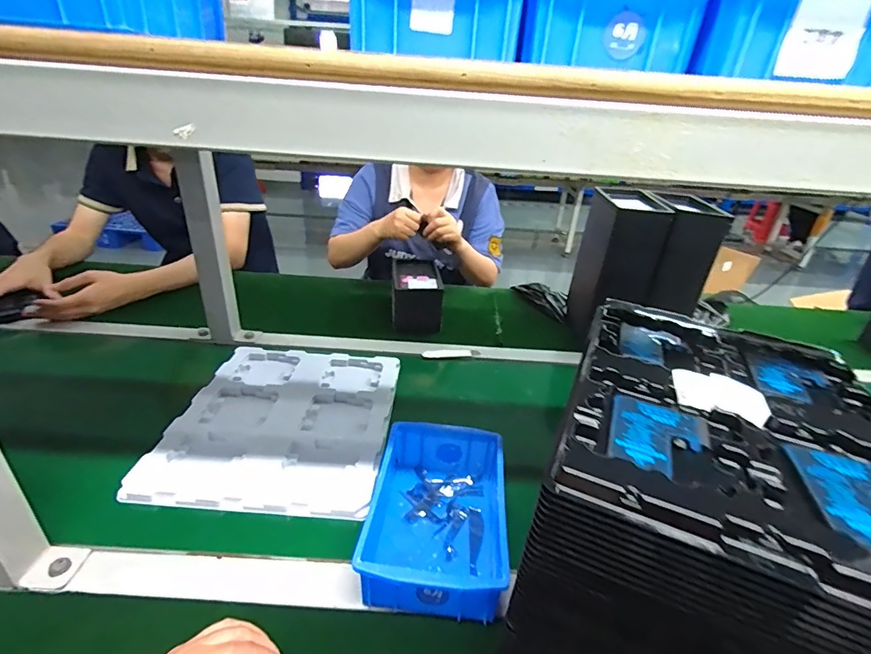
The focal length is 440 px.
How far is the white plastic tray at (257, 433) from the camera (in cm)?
62.5
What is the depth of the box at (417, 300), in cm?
92.7
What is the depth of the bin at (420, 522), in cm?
46.4
